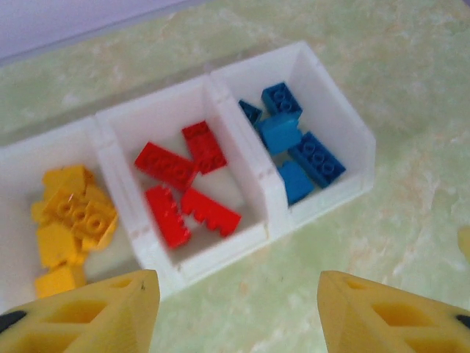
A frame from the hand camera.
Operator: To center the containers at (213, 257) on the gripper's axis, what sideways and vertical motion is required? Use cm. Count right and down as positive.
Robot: [-2.4, 13.0]
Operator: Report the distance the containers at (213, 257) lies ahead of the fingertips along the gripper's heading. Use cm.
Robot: 13.4
